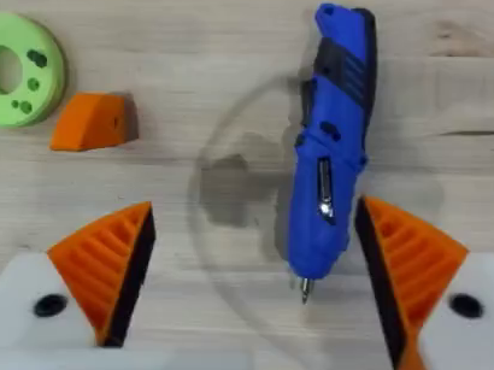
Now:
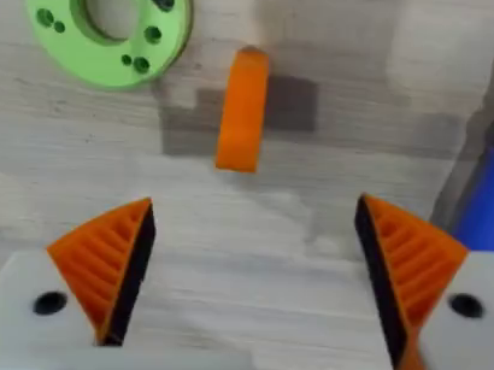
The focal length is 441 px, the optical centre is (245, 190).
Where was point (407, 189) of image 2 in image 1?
[250, 198]
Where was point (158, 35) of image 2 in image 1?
[36, 84]
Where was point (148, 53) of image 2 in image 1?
[30, 97]
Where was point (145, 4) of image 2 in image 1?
[27, 64]
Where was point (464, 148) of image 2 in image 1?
[285, 158]
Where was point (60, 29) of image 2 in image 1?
out of view
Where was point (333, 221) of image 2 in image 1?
[196, 232]
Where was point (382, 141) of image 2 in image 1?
[221, 158]
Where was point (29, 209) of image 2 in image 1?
out of view
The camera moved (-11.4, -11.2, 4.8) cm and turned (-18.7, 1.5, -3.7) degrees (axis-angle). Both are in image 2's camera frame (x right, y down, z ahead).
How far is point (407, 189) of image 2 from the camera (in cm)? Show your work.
Match in image 1: (250, 198)
Lens distortion: small
Corrected for the turn = (250, 198) rotated by (18.7, -1.5, 3.7) degrees = (243, 50)
Disparity in x = 243 - 407 = -164 px
Pixels from centre = 243 - 245 = -2 px
Depth = (focal length * move right - pixels from centre * move ahead) / disparity = (441 * (-11.4) - (-2) * 4.8) / (-164) = (-5027.4 - (-9.6)) / (-164) = -5017.8 / (-164) = 30.6 cm
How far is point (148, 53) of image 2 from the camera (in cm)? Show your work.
Match in image 1: (30, 97)
Lens distortion: small
Corrected for the turn = (30, 97) rotated by (18.7, -1.5, 3.7) degrees = (-4, -91)
Disparity in x = -4 - 148 = -152 px
Pixels from centre = -4 - 245 = -249 px
Depth = (focal length * move right - pixels from centre * move ahead) / disparity = (441 * (-11.4) - (-249) * 4.8) / (-152) = (-5027.4 - (-1195.2)) / (-152) = -3832.2 / (-152) = 25.2 cm
